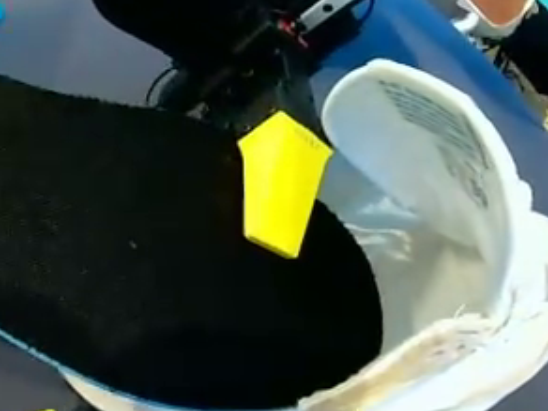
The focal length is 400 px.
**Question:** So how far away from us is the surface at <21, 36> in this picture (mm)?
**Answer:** ~417 millimetres

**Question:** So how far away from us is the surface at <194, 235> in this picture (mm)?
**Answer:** ~98 millimetres

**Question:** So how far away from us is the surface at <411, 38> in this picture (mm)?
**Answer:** ~428 millimetres

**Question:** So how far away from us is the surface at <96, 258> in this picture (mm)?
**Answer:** ~77 millimetres

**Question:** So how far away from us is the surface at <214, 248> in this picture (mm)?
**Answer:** ~101 millimetres

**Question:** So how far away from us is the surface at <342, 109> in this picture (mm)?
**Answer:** ~110 millimetres

